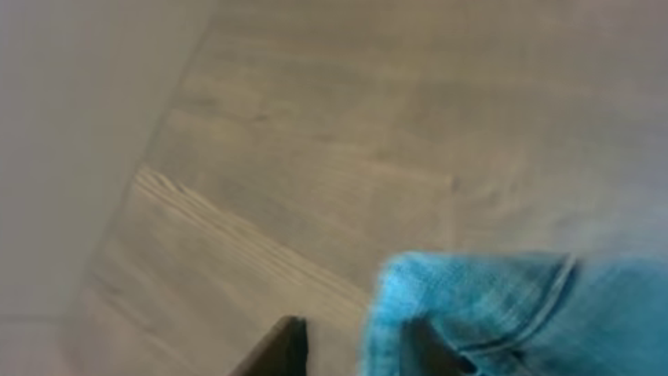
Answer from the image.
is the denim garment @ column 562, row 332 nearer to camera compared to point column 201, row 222 Yes
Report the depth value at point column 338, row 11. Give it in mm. The distance between the lens and point column 338, row 11 is 515 millimeters.
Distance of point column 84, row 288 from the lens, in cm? The range from the camera to point column 84, row 288 is 66.7 centimeters.
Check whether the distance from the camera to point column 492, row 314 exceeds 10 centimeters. Yes
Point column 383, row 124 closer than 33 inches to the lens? Yes
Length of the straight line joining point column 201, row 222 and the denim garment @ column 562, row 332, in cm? Measured in 3D, the distance from point column 201, row 222 to the denim garment @ column 562, row 332 is 41.1 centimeters.
